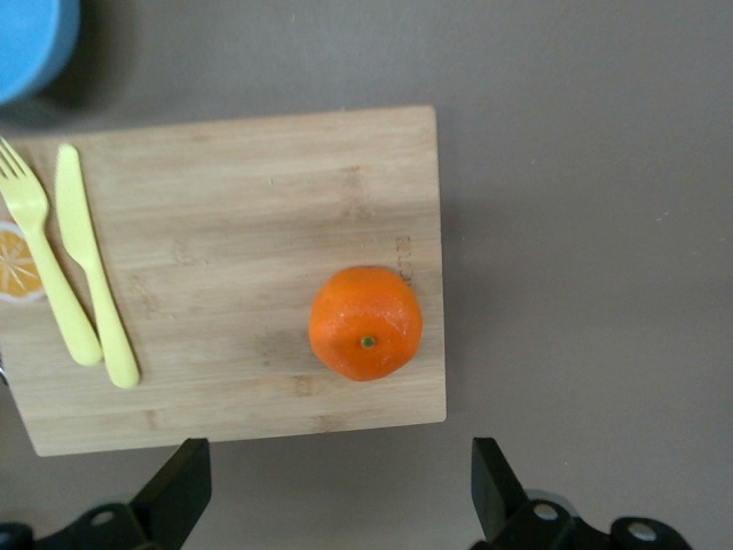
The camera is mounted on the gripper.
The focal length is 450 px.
* **3D dist the surface at (215, 166) to the board at (228, 205):** 1.0 inches
* **the surface at (525, 325)–the surface at (12, 306) distance:** 14.7 inches
* **Euclidean the surface at (627, 392)–the surface at (21, 93):** 18.3 inches
* **further back: the board at (228, 205) or the surface at (525, 325):** the surface at (525, 325)
* **the surface at (21, 93) vs the surface at (458, 280) nearer:** the surface at (21, 93)
* **proximity winner the surface at (154, 409) vs the surface at (215, 166):** the surface at (215, 166)
* **camera range to the surface at (12, 306):** 12.2 inches
* **the surface at (627, 392) z-depth:** 14.5 inches
